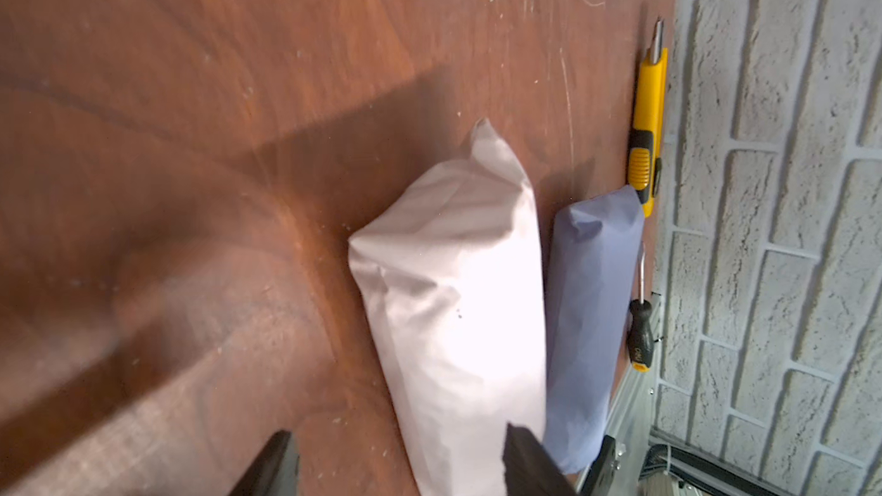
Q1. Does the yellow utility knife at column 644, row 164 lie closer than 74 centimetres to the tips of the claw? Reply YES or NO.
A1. YES

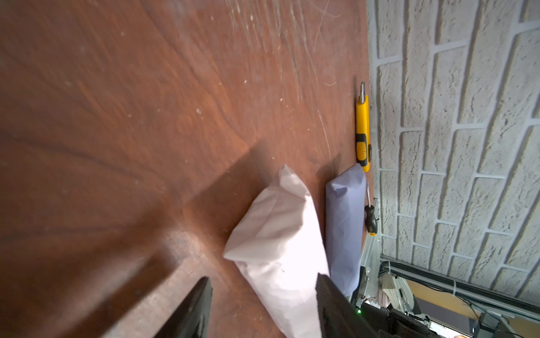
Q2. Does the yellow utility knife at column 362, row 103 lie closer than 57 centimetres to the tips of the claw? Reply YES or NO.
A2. YES

